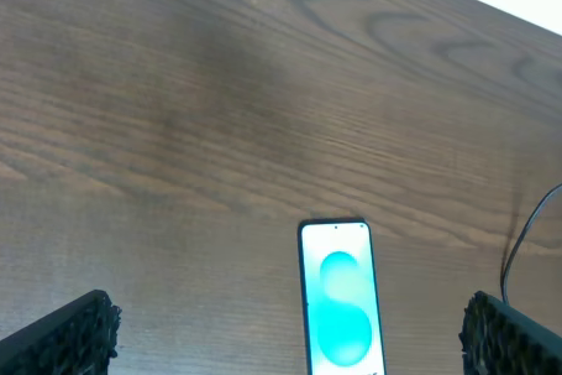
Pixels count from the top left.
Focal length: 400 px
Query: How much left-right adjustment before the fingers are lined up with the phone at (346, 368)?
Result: About 4.8 cm to the right.
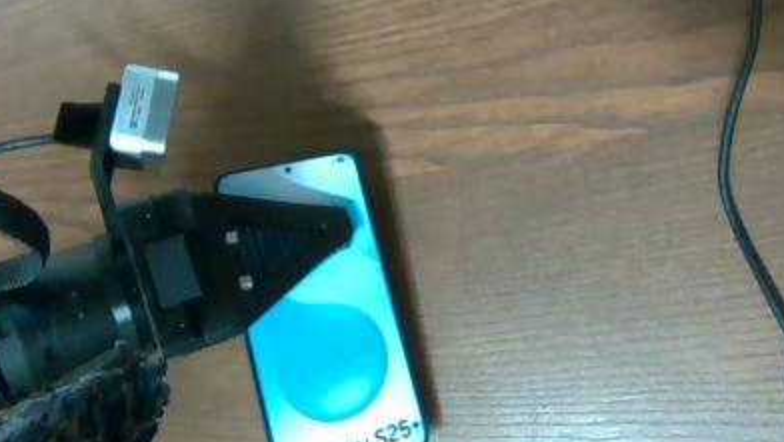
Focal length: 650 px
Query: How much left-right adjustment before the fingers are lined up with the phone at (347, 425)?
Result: About 5.3 cm to the left.
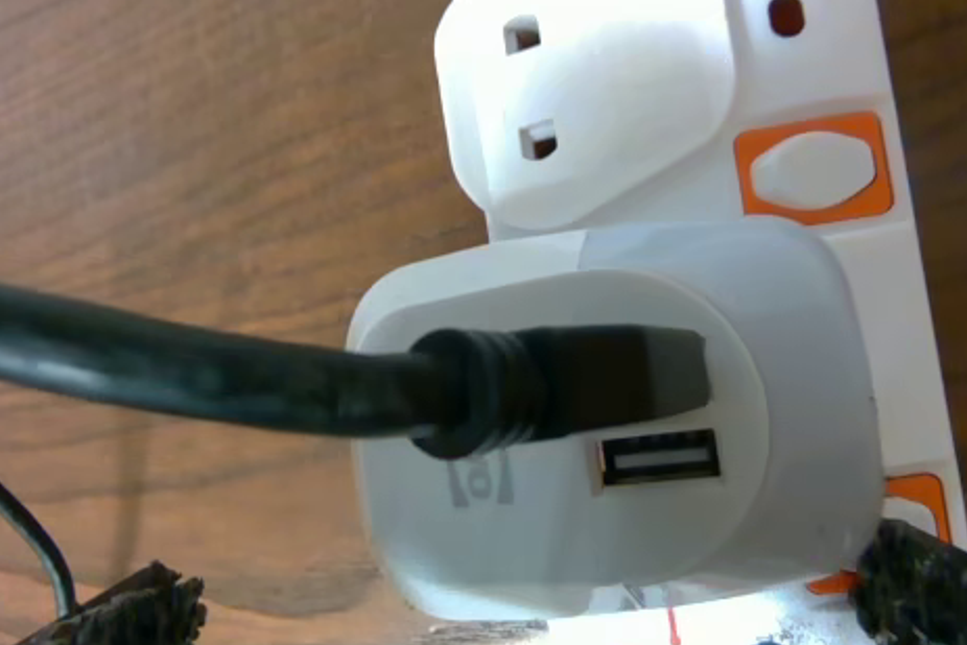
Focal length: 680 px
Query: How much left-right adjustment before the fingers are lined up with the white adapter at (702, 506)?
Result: About 2.2 cm to the right.
